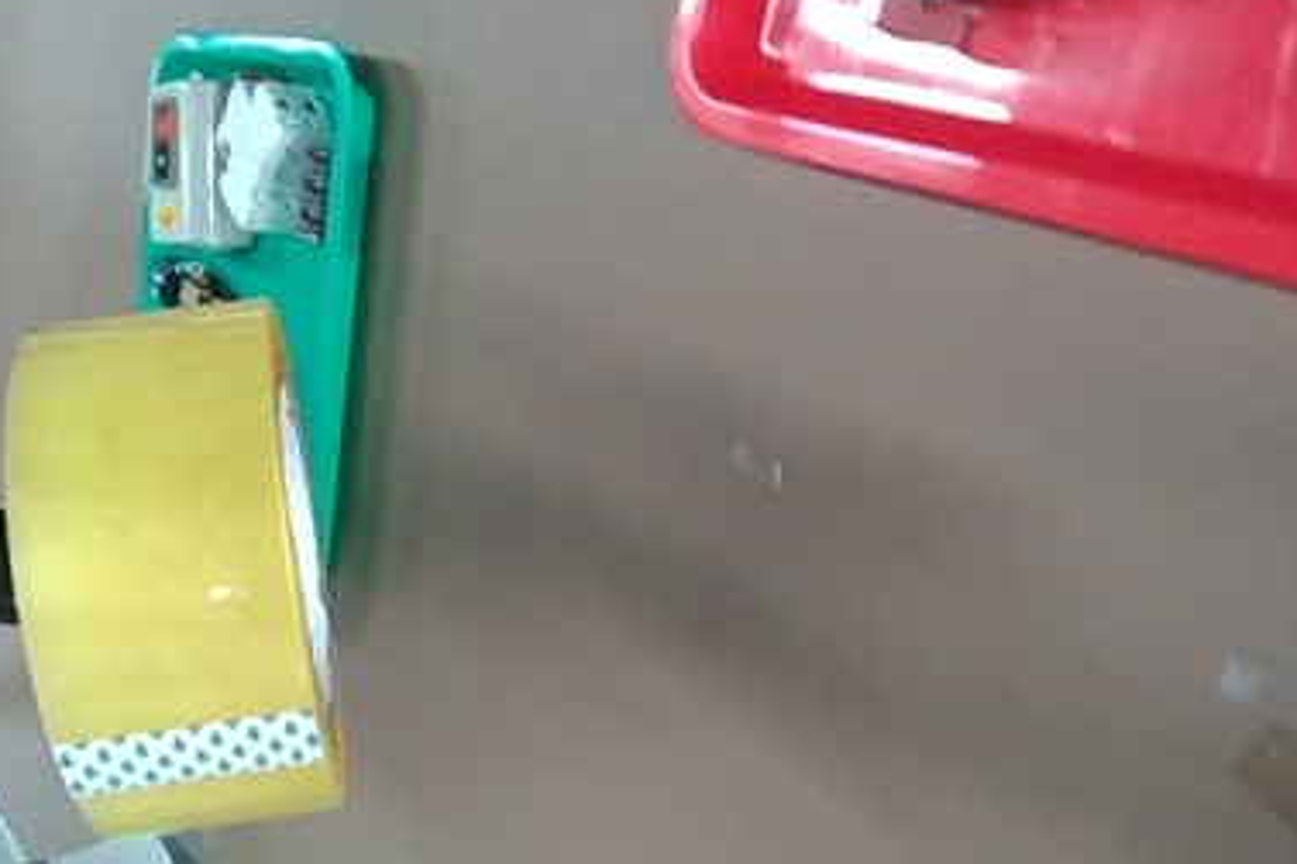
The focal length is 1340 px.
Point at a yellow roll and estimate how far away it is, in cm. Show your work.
Pixel: (170, 583)
Edges: (131, 319), (203, 823)
Span in pixels = √((203 - 131)² + (823 - 319)²) = 509 px
Physical span ≈ 12.3 cm
Depth = focal length · physical span / span in pixels = 1340 · 12.3 / 509 = 32.4 cm
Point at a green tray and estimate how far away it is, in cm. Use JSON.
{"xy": [314, 280], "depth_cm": 79.7}
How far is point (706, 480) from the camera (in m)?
0.560
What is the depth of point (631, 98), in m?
0.574
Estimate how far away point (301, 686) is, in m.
0.305
